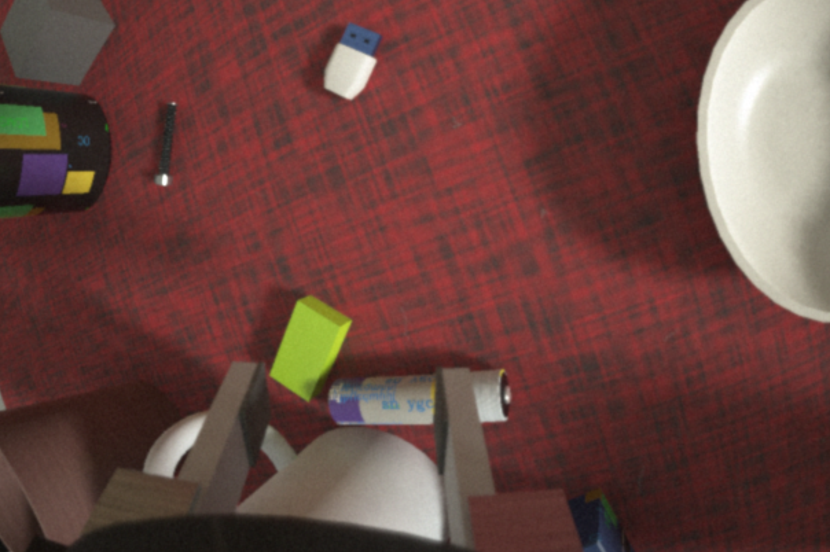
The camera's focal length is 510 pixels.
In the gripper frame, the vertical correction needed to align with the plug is 7.3 cm up.
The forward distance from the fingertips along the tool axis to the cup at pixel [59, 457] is 2.6 cm.
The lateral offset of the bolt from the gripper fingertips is 9.4 cm to the left.
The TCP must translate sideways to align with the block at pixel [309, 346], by 2.3 cm to the left.
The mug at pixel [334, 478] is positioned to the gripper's left.
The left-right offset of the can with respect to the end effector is 16.0 cm to the left.
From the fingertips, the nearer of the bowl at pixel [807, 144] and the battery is the battery.
